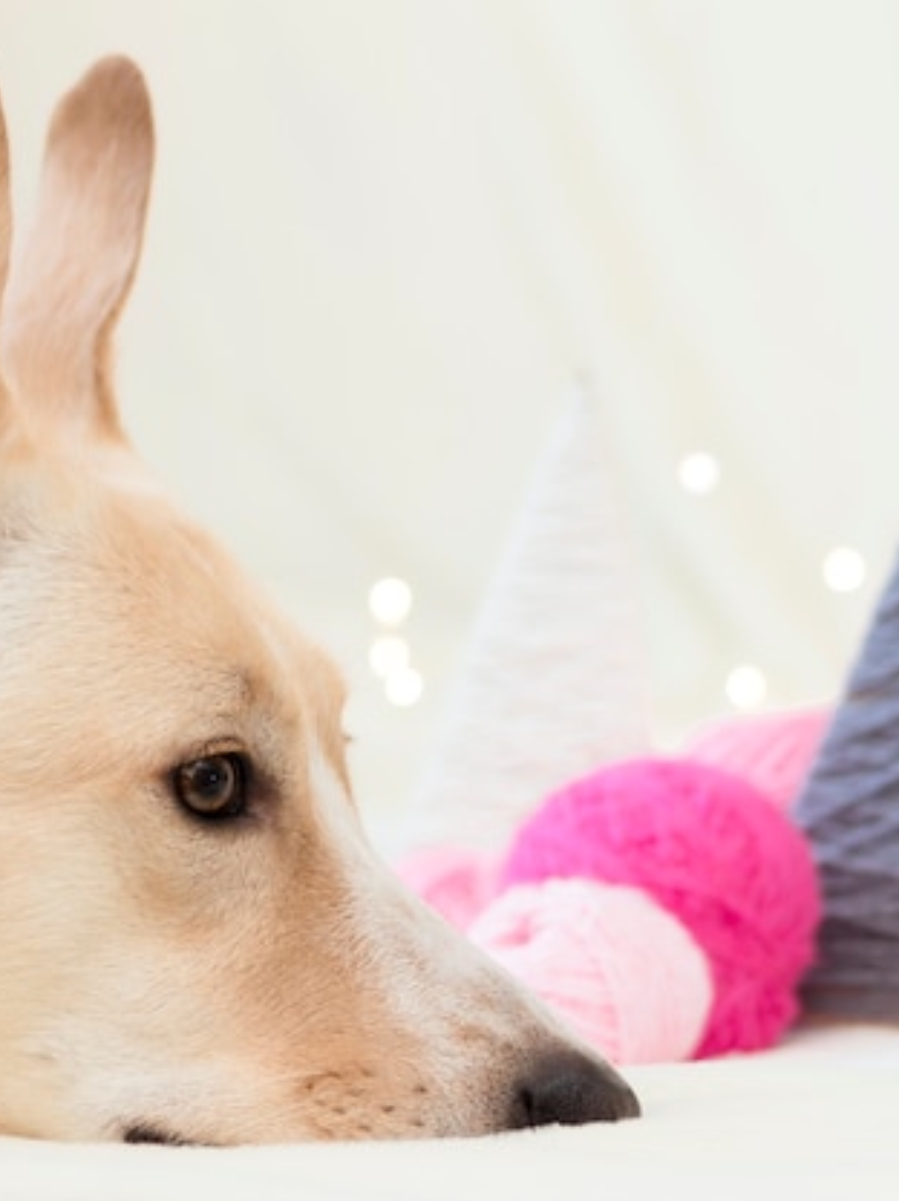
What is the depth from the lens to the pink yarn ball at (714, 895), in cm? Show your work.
Edge pixels: (547, 799), (792, 1023)
Real span parallel to the image plane ≈ 28.4 cm
Apparent span = √((792 − 547)² + (1023 − 799)²) = 332 px
Focal length ≈ 2410 px
Depth = focal length × real span / apparent span = 2410 × 28.4 / 332 = 206.2 cm
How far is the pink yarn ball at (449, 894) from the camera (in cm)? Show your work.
Edge pixels: (406, 857), (479, 913)
Real span parallel to the image plane ≈ 8.8 cm
Apparent span = √((479 − 406)² + (913 − 857)²) = 92 px
Depth = focal length × real span / apparent span = 2410 × 8.8 / 92 = 230.5 cm
